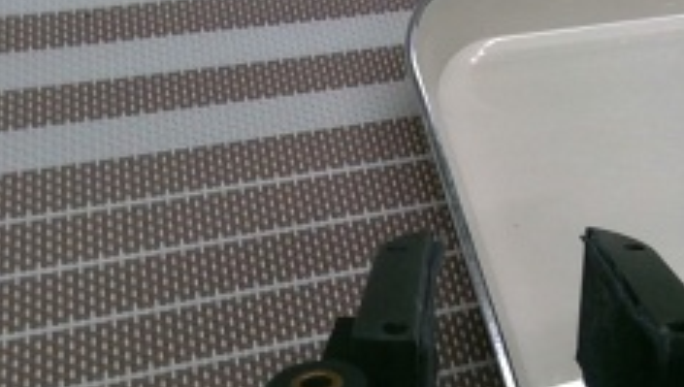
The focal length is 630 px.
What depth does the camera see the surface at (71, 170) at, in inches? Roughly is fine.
6 inches
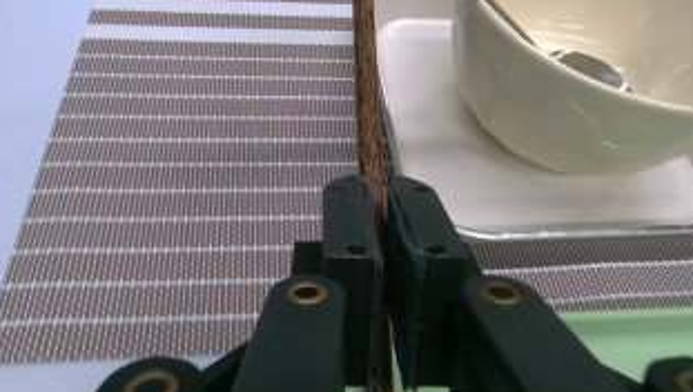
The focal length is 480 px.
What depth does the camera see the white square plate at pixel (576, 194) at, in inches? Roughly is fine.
8 inches
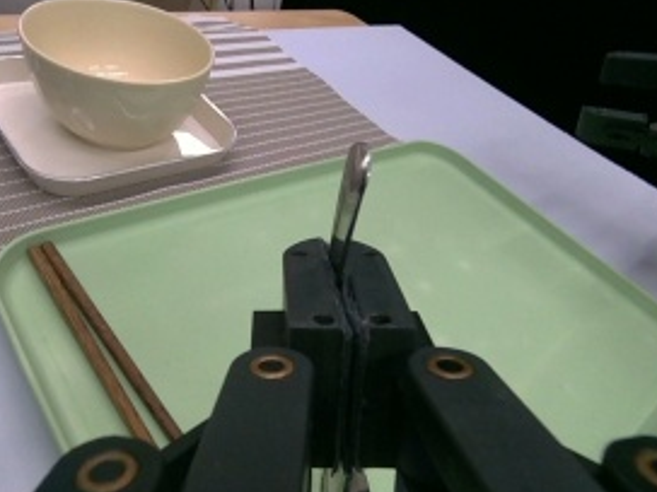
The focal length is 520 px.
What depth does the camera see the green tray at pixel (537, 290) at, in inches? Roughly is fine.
15 inches
